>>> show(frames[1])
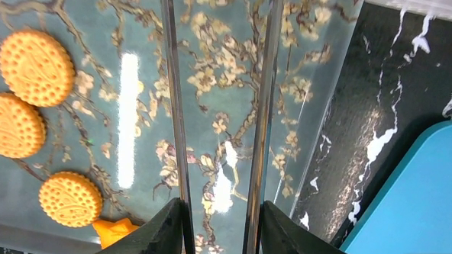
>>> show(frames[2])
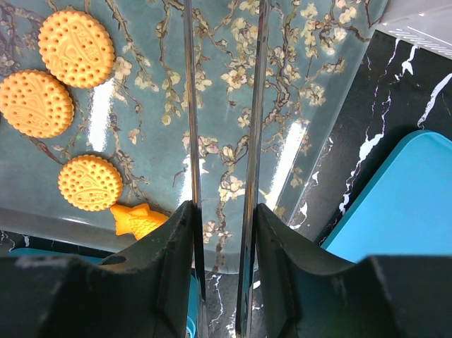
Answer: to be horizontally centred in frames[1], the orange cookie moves right.
